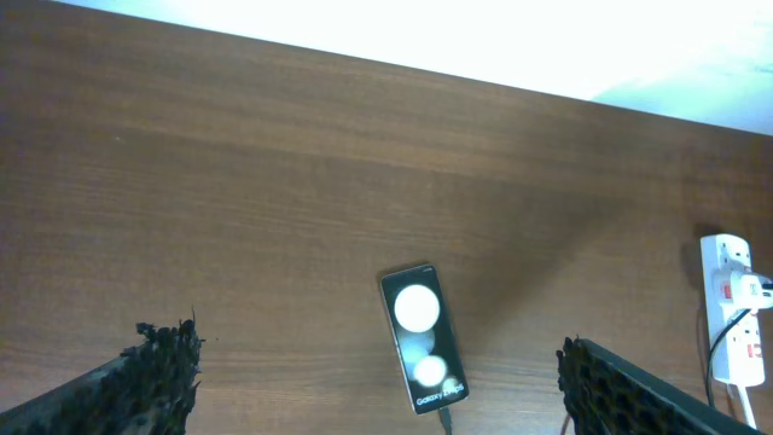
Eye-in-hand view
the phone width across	0.070 m.
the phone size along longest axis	0.165 m.
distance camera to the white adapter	0.518 m.
